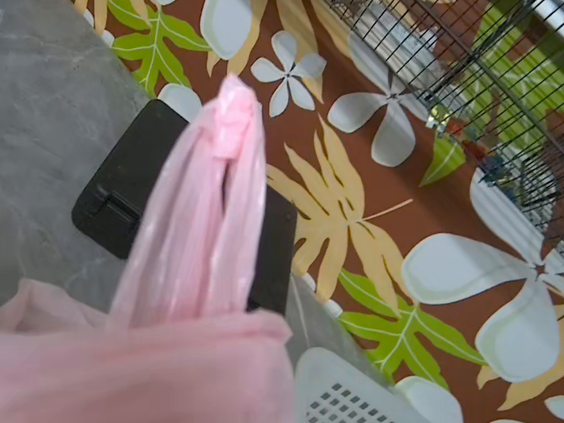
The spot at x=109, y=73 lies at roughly 0.60 meters from the camera.
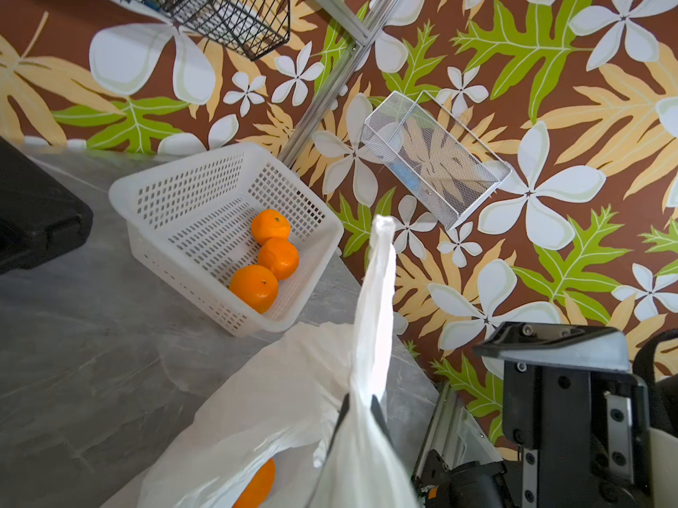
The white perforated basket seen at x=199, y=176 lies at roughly 0.49 meters from the camera.
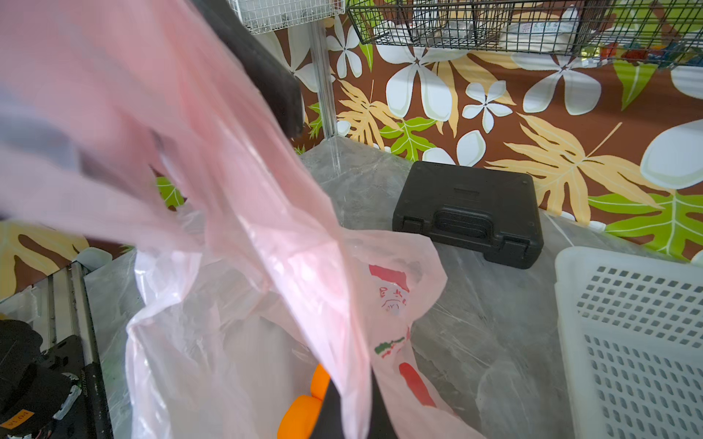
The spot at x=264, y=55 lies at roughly 0.07 meters from the camera.
